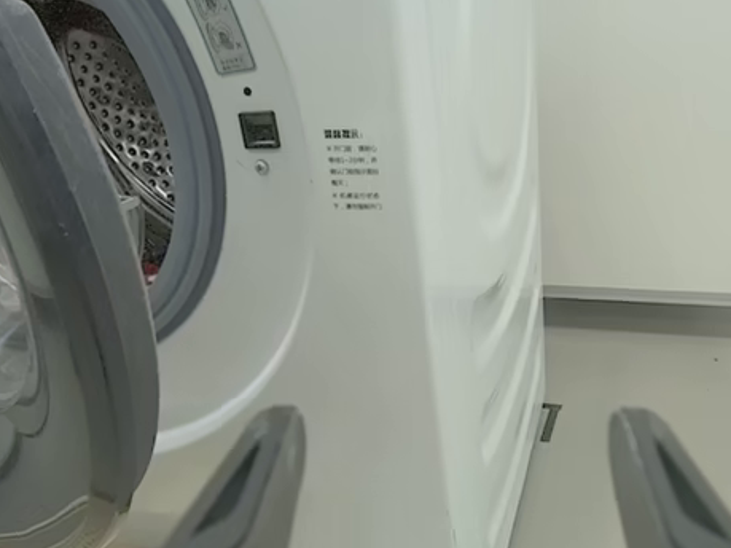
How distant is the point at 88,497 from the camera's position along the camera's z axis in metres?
0.390

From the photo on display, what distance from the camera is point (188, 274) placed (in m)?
0.539

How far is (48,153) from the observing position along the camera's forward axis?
0.307 meters

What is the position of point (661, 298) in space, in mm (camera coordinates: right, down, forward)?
(410, 31, 1064)

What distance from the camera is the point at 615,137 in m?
0.988

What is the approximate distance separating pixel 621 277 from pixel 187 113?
73.8cm

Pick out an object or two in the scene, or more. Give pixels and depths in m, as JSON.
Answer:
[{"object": "door", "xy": [74, 311], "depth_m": 0.330}]

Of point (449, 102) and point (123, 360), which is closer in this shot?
point (123, 360)

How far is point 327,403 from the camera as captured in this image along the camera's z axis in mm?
523

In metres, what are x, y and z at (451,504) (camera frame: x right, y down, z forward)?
(0.060, 0.161, 0.532)

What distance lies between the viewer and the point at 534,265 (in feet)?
2.892

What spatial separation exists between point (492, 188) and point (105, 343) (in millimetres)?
367

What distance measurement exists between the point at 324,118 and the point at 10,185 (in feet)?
0.591

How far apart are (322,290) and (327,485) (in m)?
0.156

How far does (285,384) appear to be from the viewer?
527 millimetres

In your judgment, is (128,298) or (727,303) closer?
(128,298)

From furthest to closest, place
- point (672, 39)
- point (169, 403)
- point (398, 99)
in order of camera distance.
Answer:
point (672, 39) > point (169, 403) > point (398, 99)

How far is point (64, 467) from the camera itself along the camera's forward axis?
0.400 meters
